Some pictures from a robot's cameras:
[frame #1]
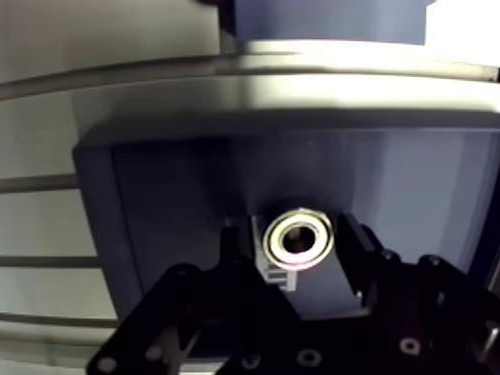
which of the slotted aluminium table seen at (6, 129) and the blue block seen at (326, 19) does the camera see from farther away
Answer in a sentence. I'd go with the slotted aluminium table.
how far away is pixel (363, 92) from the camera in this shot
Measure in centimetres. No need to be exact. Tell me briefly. About 16cm from the camera.
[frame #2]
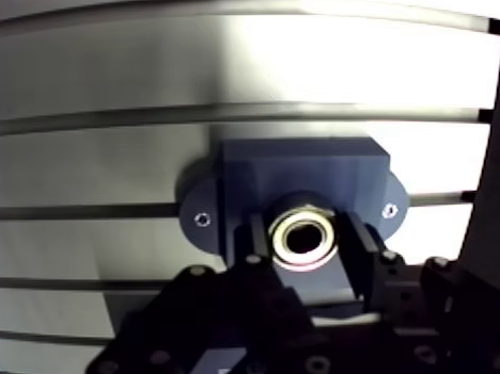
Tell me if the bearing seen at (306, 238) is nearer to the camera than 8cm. No.
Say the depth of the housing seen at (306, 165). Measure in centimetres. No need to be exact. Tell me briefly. Approximately 17cm.
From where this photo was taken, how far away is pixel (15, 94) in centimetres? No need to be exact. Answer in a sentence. Pixel (15, 94) sits about 17cm away.
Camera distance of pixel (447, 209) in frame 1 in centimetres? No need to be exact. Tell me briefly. 19cm or so.
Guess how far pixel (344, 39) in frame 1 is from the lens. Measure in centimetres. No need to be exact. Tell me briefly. Maybe 13cm.
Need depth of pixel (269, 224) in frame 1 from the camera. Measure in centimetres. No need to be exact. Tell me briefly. Estimated at 17cm.
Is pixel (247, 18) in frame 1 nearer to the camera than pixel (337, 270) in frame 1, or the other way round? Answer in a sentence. Pixel (247, 18) in frame 1 is the nearer one.
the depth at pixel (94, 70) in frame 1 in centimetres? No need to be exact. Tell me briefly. Looks like 15cm.
